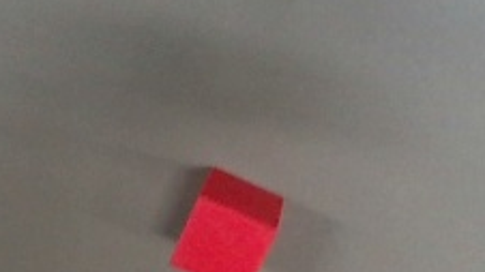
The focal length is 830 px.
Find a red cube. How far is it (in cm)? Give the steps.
Position in the image: (226, 240)
Endpoints: (189, 215), (269, 251)
Span in the image = sqrt((269 - 189)^2 + (251 - 215)^2) = 88 px
Real span ≈ 3.6 cm
Distance = focal length * real span / span in the image = 830 * 3.6 / 88 = 34.0 cm
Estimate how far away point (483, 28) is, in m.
0.338
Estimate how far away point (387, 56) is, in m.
0.346
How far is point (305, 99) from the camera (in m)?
0.357
